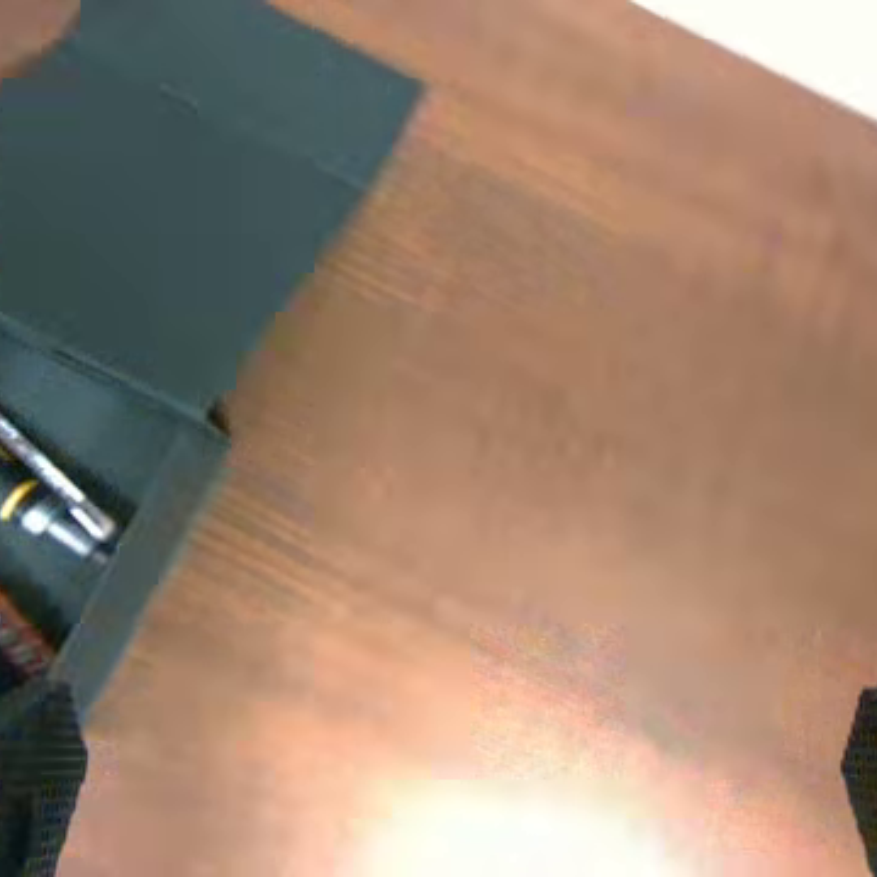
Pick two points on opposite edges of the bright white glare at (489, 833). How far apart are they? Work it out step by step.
Physical size ≈ 15.4 cm
Edges: (376, 833), (649, 833)
Size in the image = 649 - 376 = 273 px
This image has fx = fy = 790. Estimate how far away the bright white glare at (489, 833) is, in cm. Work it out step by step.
Distance from the camera = focal length * physical size / size in the image = 790 * 15.4 / 273 = 44.6 cm
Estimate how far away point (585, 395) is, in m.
0.473
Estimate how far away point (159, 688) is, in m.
0.431
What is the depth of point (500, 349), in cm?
47.1
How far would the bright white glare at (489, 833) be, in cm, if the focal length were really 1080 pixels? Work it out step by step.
Distance from the camera = focal length * physical size / size in the image = 1080 * 15.4 / 273 = 60.9 cm
